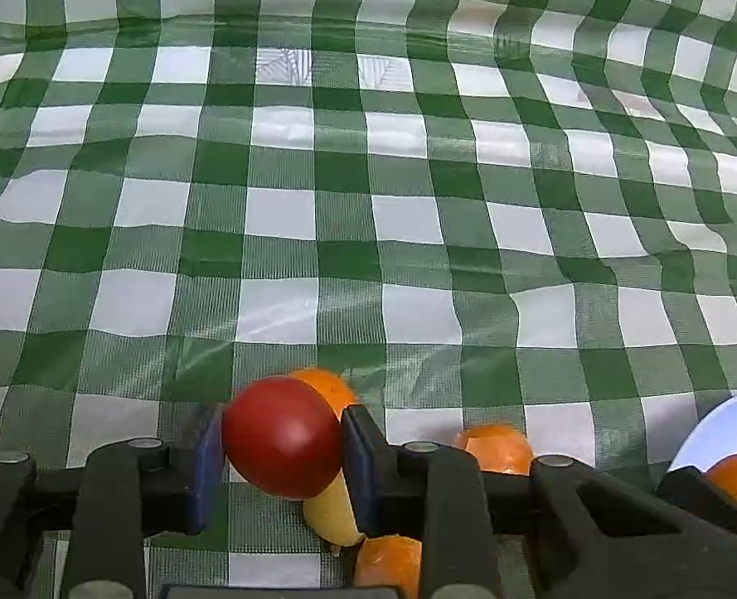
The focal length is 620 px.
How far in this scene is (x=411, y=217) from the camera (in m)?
0.304

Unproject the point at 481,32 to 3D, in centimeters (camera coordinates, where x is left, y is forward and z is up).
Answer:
(-7.9, 38.0, 17.6)

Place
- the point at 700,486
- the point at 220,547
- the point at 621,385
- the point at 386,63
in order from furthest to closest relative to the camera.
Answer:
the point at 386,63
the point at 621,385
the point at 220,547
the point at 700,486

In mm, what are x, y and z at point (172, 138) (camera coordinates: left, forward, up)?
(100, 300, 83)

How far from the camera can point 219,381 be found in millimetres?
236

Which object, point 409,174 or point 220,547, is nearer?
point 220,547

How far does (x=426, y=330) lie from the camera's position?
267 mm

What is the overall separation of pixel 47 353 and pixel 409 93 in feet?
0.829

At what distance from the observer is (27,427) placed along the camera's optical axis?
0.203m

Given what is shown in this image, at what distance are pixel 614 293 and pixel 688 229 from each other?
0.306ft

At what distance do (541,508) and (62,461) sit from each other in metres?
0.180

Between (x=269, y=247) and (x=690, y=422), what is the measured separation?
0.219 meters

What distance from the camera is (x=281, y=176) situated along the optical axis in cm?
30.3

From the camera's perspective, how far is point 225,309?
25.1 cm

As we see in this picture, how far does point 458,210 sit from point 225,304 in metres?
0.131

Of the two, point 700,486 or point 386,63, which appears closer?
point 700,486

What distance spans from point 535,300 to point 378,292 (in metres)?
0.077

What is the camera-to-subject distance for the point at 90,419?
213 millimetres

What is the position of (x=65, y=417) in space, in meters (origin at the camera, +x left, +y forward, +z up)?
(0.113, 0.210, -0.046)

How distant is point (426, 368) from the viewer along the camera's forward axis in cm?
25.8

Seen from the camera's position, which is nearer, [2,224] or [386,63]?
[2,224]

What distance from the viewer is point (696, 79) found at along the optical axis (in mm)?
419

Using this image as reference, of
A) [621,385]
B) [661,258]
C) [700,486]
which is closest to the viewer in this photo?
[700,486]
